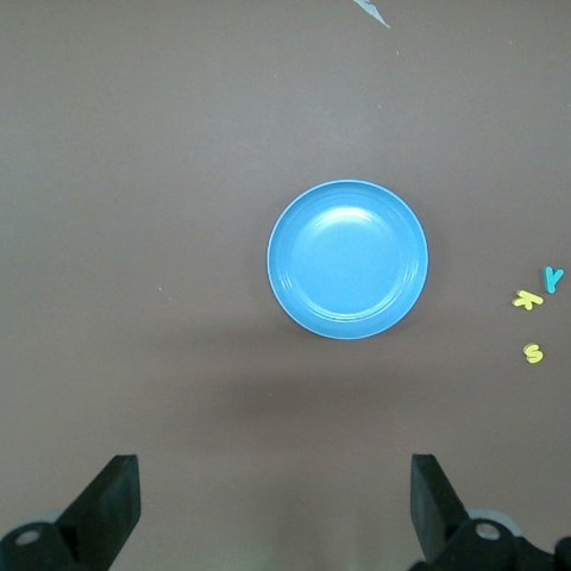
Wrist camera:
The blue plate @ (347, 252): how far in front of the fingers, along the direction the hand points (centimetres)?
I'd say 42.8 cm.
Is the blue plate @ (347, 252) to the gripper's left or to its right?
The answer is right.
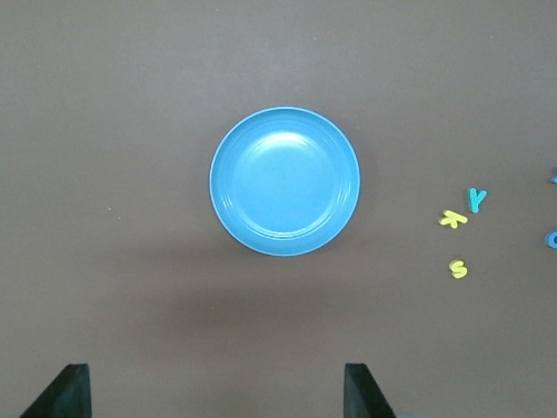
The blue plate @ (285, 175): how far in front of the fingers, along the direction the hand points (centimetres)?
I'd say 42.8 cm.
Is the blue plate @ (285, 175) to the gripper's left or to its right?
The answer is right.
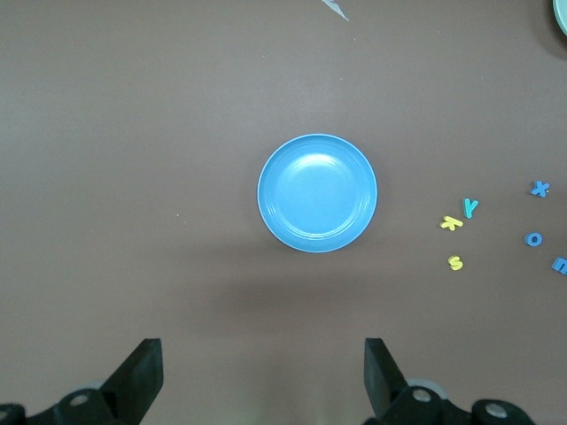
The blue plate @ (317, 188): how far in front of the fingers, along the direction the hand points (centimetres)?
I'd say 42.8 cm.
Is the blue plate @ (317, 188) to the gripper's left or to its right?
The answer is right.
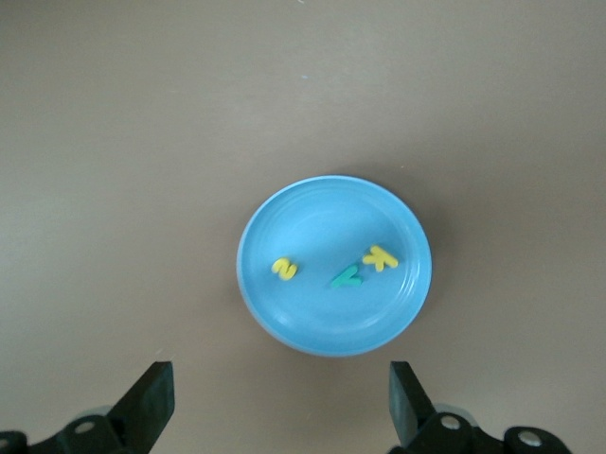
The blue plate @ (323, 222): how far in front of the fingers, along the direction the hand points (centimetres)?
I'd say 22.3 cm.
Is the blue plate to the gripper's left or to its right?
The answer is right.
